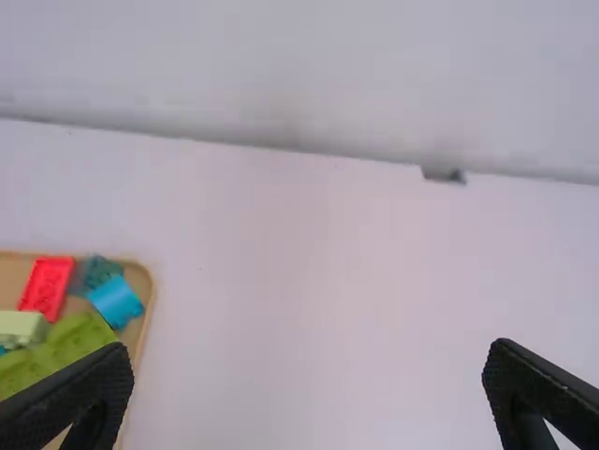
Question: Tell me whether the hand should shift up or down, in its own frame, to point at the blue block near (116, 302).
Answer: down

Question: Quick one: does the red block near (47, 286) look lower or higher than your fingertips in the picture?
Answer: higher

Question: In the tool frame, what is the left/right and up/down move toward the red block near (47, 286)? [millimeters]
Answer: left: 234 millimeters; down: 117 millimeters

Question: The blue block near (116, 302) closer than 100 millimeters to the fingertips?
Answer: no

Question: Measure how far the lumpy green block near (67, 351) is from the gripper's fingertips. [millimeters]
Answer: roughly 275 millimeters

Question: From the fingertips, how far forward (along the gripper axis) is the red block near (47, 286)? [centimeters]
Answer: roughly 19.9 centimeters

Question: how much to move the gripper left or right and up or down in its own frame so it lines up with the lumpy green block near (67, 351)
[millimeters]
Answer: left: 189 millimeters; down: 139 millimeters

